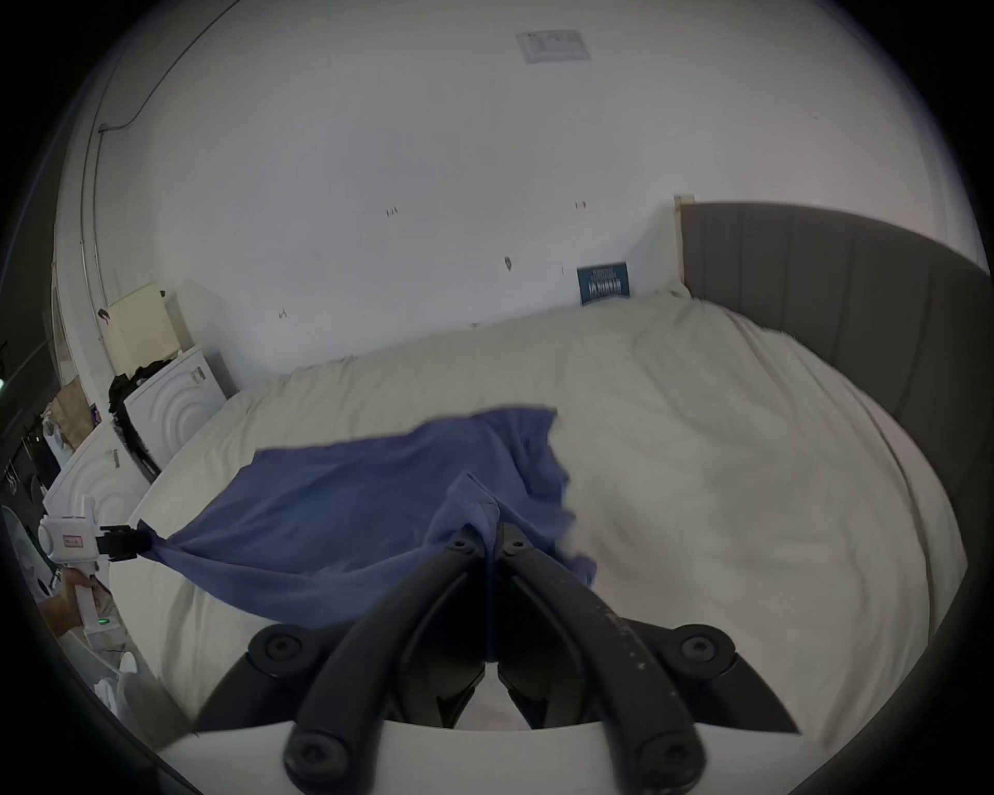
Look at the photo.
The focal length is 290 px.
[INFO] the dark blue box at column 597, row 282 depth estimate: 92 cm
